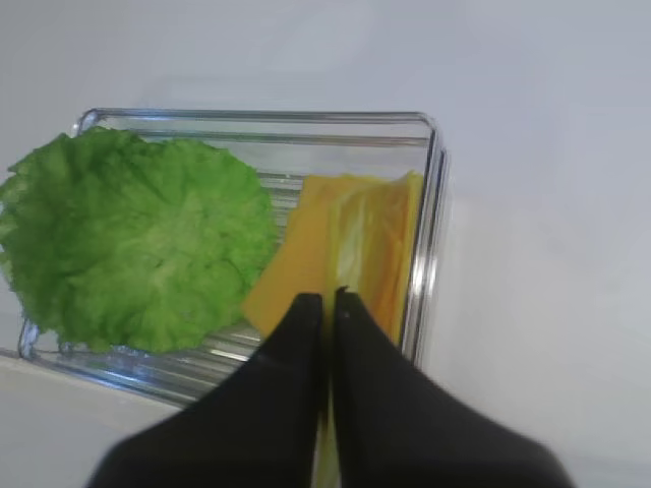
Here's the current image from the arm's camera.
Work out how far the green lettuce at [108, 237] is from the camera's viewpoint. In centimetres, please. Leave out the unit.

26.7

